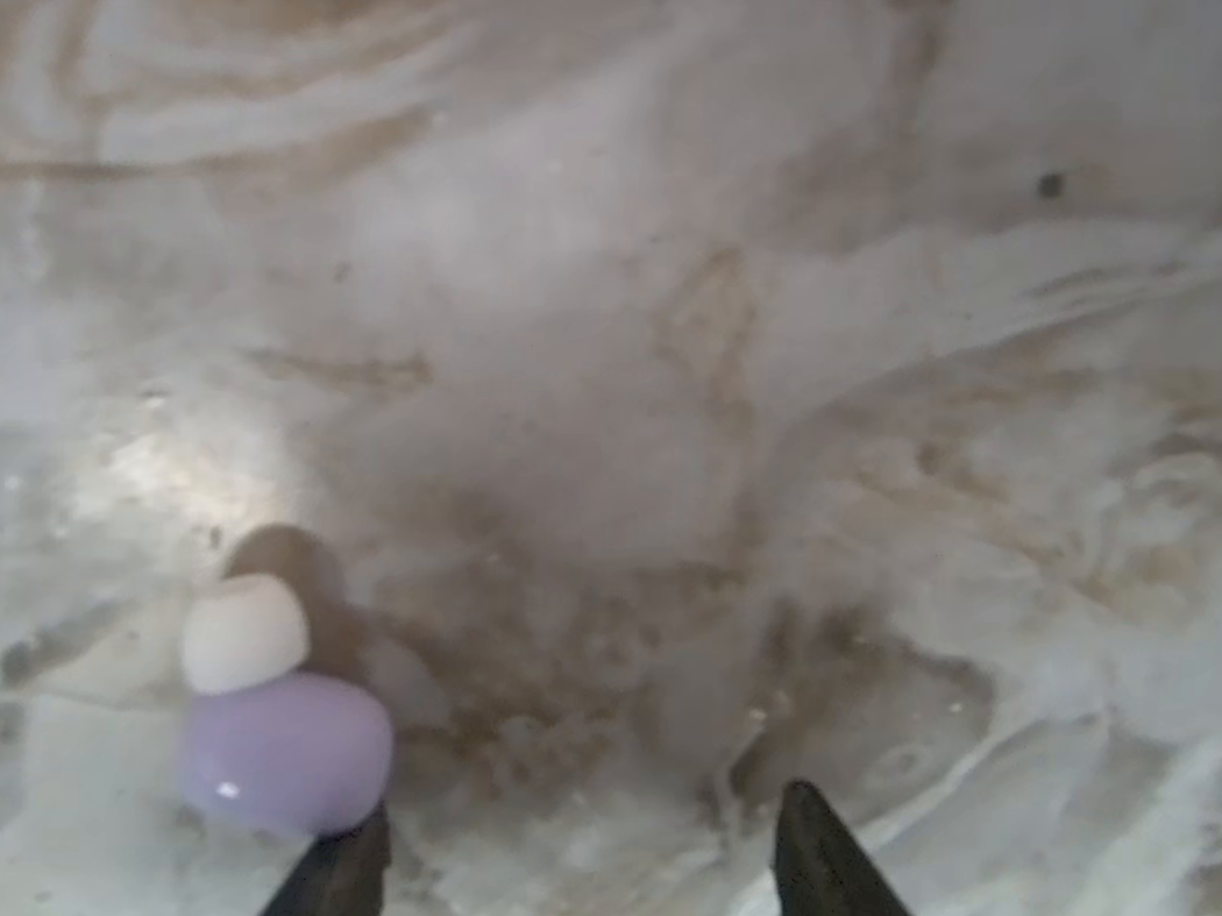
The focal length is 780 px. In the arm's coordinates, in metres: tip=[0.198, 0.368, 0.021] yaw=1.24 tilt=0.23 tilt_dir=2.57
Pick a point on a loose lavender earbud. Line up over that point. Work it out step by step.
Loose lavender earbud: at (283, 751)
Spot straight below the gripper: (573, 801)
Error right in the picture ≈ -0.031 m
Error up in the picture ≈ 0.016 m
Picture right, in the arm's axes = (cos(yaw), sin(yaw)) = (cos(1.24), sin(1.24)) = (0.325, 0.946)
Picture up, in the arm's axes = (-sin(yaw), cos(yaw)) = (-0.946, 0.325)
Move = error right × picture right + error up × picture up = -0.031 × (0.325, 0.946) + 0.016 × (-0.946, 0.325) = (-0.025, -0.024) m
Goal = tip + move = (0.198, 0.368) + (-0.025, -0.024) = (0.173, 0.344) m
Distance to move = √((-0.025)² + (-0.024)²) = 0.035 m
Lined up before the move (within 0.02 m)? 0.035 ≥ 0.02, so no
